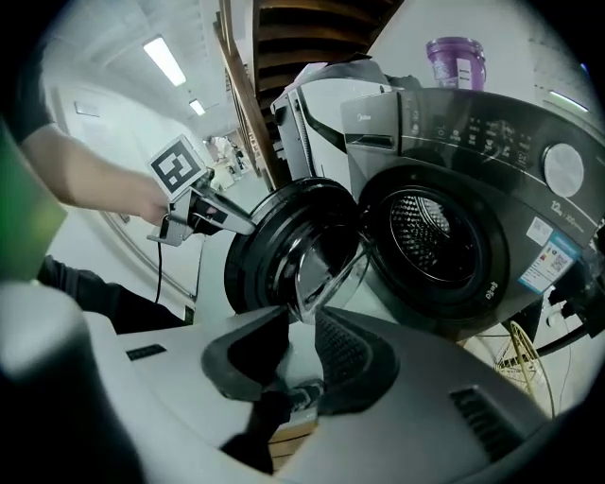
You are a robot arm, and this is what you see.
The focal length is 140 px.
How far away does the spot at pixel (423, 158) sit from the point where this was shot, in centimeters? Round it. 20
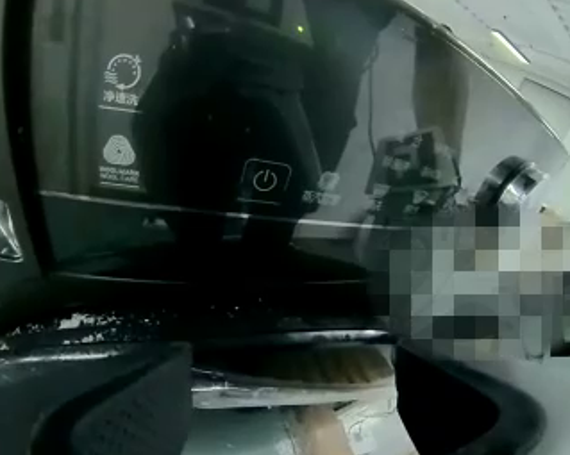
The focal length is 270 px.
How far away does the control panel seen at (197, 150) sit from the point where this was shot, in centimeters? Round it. 9
